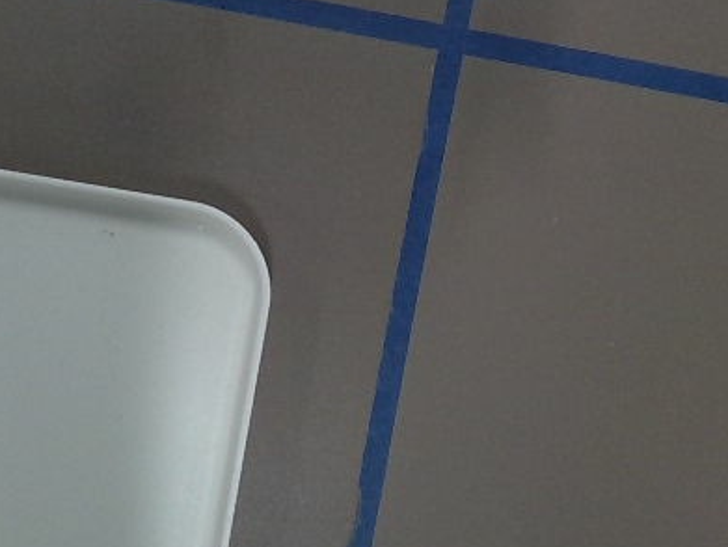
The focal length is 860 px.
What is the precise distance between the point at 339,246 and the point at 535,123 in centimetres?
9.2

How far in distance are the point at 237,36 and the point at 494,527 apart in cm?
22.3

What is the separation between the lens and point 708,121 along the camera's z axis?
357 millimetres

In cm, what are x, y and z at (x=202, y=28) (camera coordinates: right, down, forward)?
(-6.3, -9.5, 32.6)

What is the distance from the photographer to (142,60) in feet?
1.061

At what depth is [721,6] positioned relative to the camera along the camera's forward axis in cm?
35.3

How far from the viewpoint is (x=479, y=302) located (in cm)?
35.1

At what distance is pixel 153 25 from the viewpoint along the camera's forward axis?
32.3cm

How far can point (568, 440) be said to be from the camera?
36.1 centimetres

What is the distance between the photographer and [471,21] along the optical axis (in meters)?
0.340

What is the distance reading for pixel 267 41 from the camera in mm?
329

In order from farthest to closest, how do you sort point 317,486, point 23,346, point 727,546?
point 727,546 > point 317,486 > point 23,346

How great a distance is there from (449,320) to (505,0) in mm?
128

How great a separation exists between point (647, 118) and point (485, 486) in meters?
0.162

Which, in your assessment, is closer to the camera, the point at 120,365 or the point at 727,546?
the point at 120,365

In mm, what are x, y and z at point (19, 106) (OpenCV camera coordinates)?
(-132, -64, 318)

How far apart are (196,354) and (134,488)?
0.059 meters

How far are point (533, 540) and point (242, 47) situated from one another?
0.231 meters

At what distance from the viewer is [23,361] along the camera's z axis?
0.325 metres

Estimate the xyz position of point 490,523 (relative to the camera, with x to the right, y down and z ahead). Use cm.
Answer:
(5.1, 10.2, 36.0)

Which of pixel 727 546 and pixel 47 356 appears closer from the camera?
pixel 47 356

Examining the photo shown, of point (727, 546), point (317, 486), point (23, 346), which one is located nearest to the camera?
point (23, 346)
